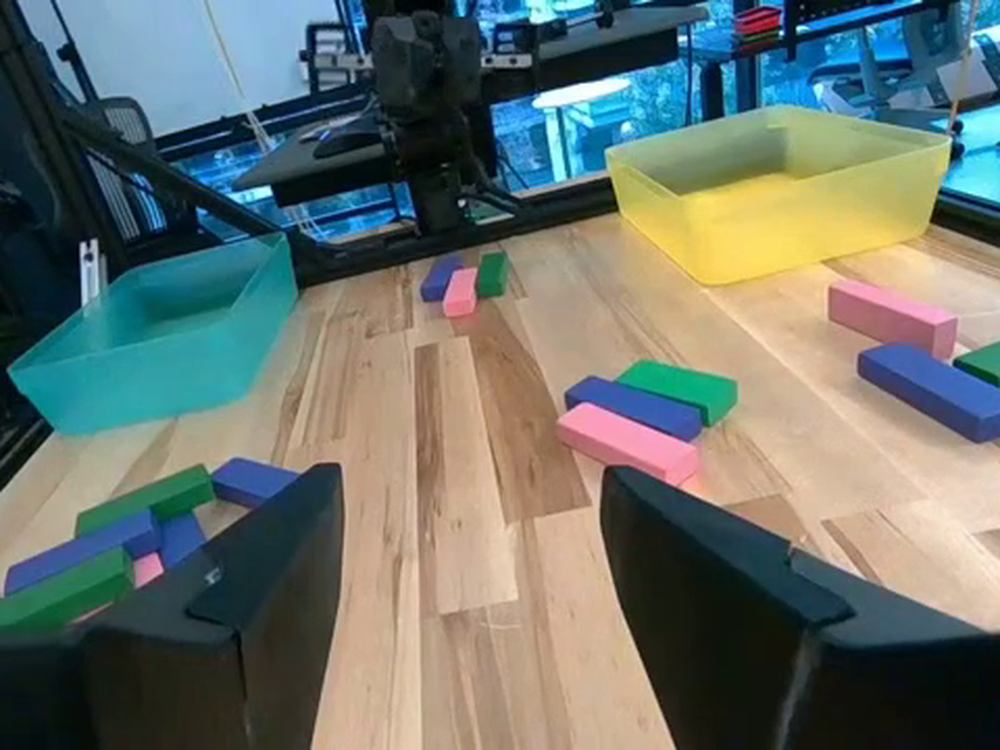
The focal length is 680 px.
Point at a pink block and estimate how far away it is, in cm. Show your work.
Location: (901, 321)
Opposite edges: (829, 297), (955, 339)
Apparent size = sqrt((955 - 829)^2 + (339 - 297)^2) = 133 px
Physical size ≈ 7.3 cm
Depth = focal length * physical size / apparent size = 680 * 7.3 / 133 = 37.3 cm
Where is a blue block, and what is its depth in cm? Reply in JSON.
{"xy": [946, 394], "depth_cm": 31.6}
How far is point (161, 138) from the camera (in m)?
3.516
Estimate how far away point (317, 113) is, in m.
3.356
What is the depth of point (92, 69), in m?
3.376
